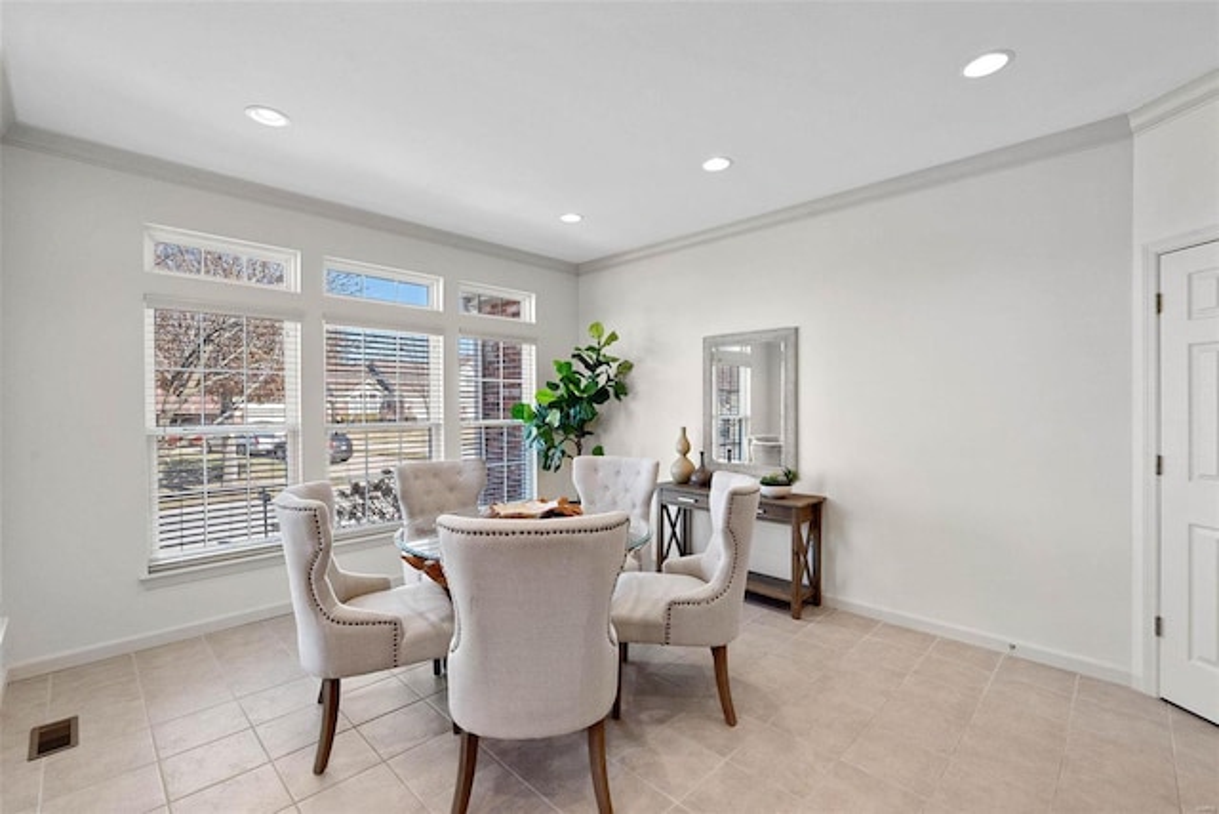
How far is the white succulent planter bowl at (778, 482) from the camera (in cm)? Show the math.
Endpoints: (759, 481), (796, 481)
Real size ~ 25.9 cm
Size in pixels = 796 - 759 = 37 px
Focal length ~ 540 px
Distance = focal length * real size / size in pixels = 540 * 25.9 / 37 = 378.0 cm
